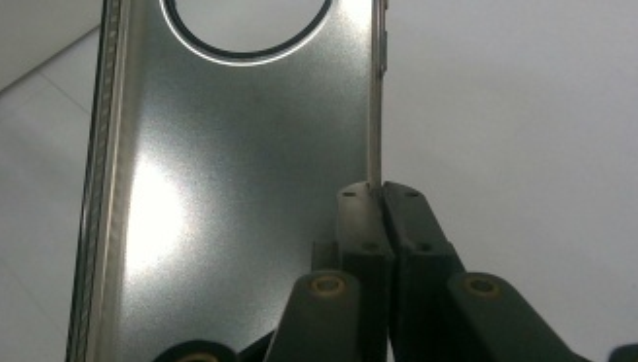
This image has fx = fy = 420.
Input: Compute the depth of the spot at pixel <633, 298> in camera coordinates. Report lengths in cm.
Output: 18.8
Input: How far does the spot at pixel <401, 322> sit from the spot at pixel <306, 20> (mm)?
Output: 277
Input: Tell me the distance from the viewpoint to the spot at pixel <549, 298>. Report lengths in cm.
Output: 19.3
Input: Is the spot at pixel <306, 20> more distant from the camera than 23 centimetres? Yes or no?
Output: Yes.
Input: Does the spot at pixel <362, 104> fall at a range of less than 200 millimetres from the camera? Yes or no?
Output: Yes.
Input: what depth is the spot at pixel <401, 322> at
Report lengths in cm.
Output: 7.5
